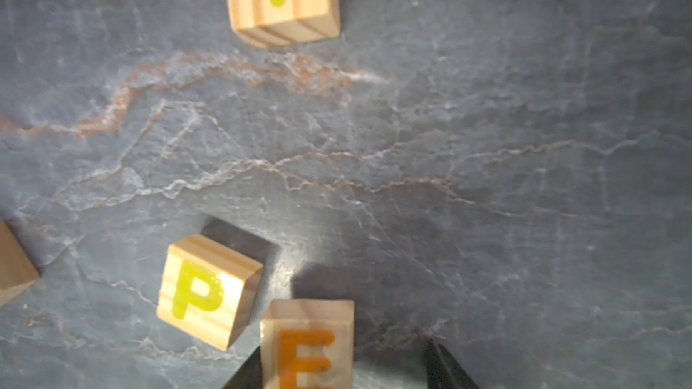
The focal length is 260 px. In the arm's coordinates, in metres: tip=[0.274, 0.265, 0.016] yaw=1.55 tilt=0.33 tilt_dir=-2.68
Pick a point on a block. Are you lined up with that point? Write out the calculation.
Block: pixel (305, 328)
Where the gripper would land: (348, 362)
Offset right in the image ≈ -0.011 m
Offset up in the image ≈ 0.020 m
Image right, in the arm's axes = (cos(yaw), sin(yaw)) = (cos(1.55), sin(1.55)) = (0.021, 1.000)
Image up, in the arm's axes = (-sin(yaw), cos(yaw)) = (-1.000, 0.021)
Move = offset right × image right + offset up × image up = -0.011 × (0.021, 1.000) + 0.020 × (-1.000, 0.021) = (-0.020, -0.011) m
Target = tip + move = (0.274, 0.265) + (-0.020, -0.011) = (0.254, 0.254) m
Distance to move = √((-0.020)² + (-0.011)²) = 0.023 m
Lined up (within 0.02 m)? 0.023 ≥ 0.02, so no
